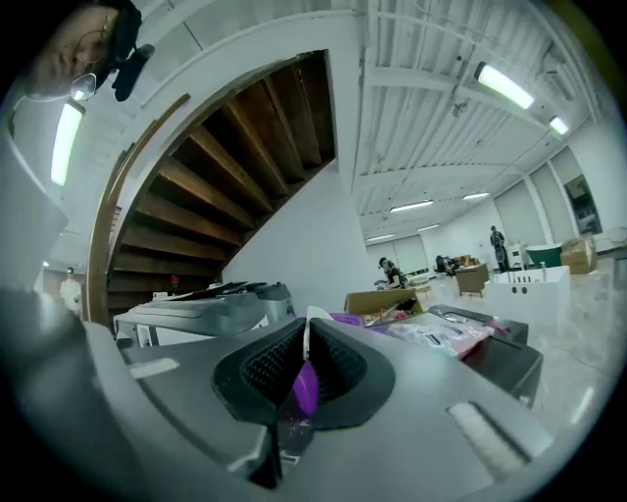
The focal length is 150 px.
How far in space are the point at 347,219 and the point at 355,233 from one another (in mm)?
190

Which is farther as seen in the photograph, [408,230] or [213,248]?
[408,230]

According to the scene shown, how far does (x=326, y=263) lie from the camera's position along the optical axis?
61.51 inches

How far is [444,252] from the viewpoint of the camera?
352.6 centimetres

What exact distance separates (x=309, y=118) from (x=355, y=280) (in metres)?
1.605

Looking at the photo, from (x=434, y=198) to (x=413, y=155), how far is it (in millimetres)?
2107

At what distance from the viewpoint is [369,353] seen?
0.187 feet

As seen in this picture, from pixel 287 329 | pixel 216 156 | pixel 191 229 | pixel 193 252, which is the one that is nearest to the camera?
pixel 287 329

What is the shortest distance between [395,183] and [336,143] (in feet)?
5.708

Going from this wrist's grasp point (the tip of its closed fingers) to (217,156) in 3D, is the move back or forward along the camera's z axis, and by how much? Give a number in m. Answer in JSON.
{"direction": "forward", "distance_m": 0.674}

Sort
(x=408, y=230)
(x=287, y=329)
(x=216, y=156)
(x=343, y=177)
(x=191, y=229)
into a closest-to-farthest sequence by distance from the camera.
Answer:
(x=287, y=329) < (x=216, y=156) < (x=191, y=229) < (x=343, y=177) < (x=408, y=230)

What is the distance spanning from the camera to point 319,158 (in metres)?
1.531

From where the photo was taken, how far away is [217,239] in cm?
136.1

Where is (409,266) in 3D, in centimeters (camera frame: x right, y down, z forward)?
(275.1, 51.5, 371.5)

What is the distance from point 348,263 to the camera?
5.085 ft

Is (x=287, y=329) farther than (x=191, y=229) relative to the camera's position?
No

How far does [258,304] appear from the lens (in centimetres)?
61.4

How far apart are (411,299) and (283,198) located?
5.393 ft

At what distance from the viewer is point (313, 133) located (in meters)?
1.190

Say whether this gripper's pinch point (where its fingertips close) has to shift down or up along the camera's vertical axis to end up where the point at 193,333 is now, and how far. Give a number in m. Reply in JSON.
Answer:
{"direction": "down", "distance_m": 0.191}

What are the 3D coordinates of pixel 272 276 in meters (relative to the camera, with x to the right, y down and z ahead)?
(-0.433, 0.308, 1.578)

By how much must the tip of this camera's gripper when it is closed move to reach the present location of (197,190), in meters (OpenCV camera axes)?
(-0.796, -0.453, 0.738)

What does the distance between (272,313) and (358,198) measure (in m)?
2.769

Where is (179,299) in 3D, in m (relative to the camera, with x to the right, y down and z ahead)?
(-0.512, 0.200, 0.441)

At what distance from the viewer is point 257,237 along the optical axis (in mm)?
1657

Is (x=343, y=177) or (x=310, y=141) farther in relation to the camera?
(x=343, y=177)

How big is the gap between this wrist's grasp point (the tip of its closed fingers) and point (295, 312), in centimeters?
153.4
